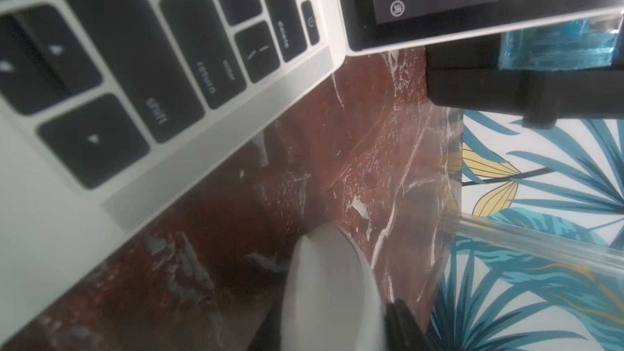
How far does the TCP still need to travel forward to reach the level of the laptop, in inches? Digits only. 0.6
Shift the hand to face the laptop: how much over and up or down, in inches? Digits only. Count left and down as positive. 2.0, -3.2
